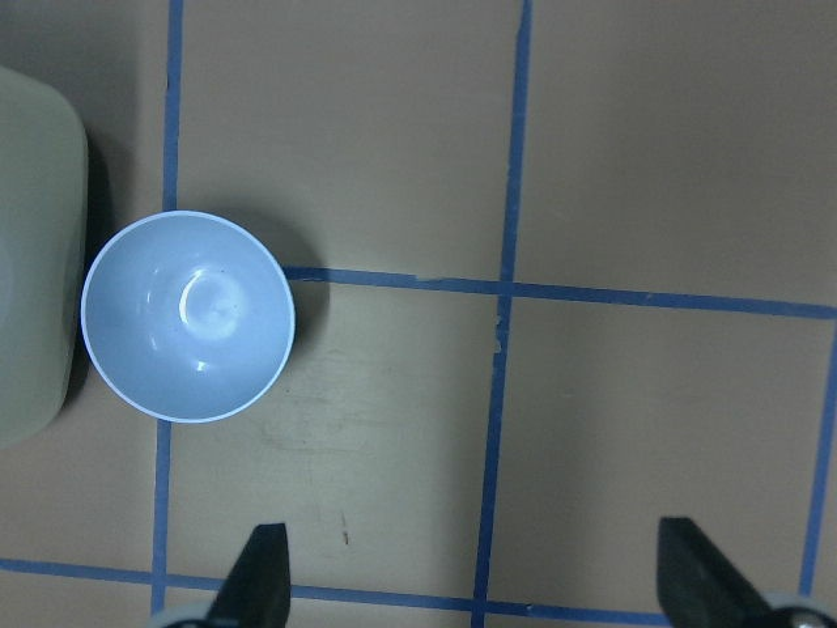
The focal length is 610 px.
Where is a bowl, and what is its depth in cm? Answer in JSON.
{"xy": [187, 301], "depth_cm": 43.7}
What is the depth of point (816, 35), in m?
0.413
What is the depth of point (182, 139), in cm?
42.6
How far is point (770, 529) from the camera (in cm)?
44.8
